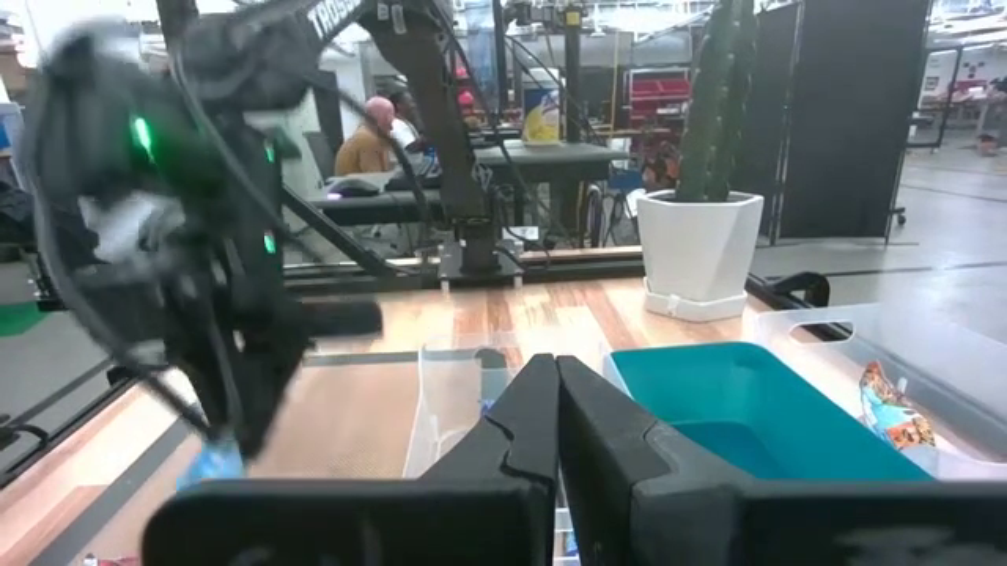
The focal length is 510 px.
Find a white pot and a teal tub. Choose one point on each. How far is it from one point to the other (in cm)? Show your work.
White pot: pixel (697, 235), depth ≈ 58.8 cm
Teal tub: pixel (718, 387), depth ≈ 40.6 cm
Gap in the image plane ≈ 14.9 cm
Depth gap = 58.8 − 40.6 = 18.2 cm
Distance = √(gap in the image plane² + depth gap²) = √(14.9² + 18.2²) = 23.5 cm
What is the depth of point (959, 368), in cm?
41.1
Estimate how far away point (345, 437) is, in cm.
41.3
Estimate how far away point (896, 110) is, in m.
3.235
